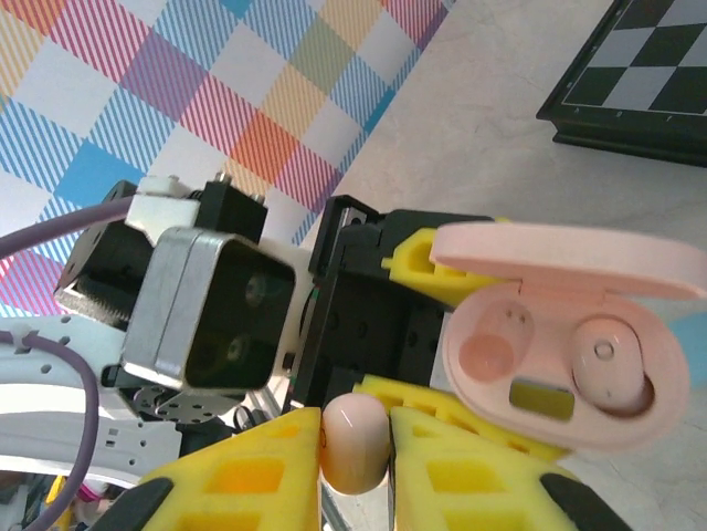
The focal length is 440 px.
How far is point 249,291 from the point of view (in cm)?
12.1

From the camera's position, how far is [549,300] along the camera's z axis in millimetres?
116

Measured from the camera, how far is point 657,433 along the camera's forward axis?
0.323 feet

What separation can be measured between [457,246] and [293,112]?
26.23 inches

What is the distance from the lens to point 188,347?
0.340 feet

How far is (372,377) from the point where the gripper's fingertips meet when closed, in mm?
49

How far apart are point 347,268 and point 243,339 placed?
0.172 feet

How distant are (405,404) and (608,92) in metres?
0.377

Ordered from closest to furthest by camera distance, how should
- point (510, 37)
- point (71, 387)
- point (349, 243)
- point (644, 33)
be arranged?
point (349, 243), point (71, 387), point (644, 33), point (510, 37)

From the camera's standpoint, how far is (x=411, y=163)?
0.610 m

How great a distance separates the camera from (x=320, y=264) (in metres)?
0.174

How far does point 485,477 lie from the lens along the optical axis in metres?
0.069

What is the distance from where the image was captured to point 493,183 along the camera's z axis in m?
0.485

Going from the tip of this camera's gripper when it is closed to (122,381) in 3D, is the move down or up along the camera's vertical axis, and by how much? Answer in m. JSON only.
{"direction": "down", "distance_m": 0.030}

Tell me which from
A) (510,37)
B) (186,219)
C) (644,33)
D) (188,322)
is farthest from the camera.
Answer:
(510,37)

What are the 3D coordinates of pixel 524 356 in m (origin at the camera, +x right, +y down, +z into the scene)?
(0.048, 0.024, 0.118)

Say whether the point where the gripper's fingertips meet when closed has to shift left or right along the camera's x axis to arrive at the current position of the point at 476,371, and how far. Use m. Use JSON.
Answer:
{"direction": "right", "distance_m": 0.035}

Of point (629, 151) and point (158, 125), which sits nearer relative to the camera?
point (629, 151)

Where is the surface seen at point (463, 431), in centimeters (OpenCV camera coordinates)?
(2.0, 2.9, 7.7)

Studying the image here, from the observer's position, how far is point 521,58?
53.7cm

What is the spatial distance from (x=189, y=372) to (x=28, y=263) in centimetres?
64.3

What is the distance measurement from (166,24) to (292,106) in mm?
208

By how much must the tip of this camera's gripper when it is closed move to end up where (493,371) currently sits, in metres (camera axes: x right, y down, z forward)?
(0.040, -0.006, 0.030)

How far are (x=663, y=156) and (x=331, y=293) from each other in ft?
1.135

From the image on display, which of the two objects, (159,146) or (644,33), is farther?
(159,146)

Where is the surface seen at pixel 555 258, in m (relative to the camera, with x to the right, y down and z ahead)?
(0.041, -0.002, 0.087)

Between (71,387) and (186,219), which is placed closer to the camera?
(186,219)
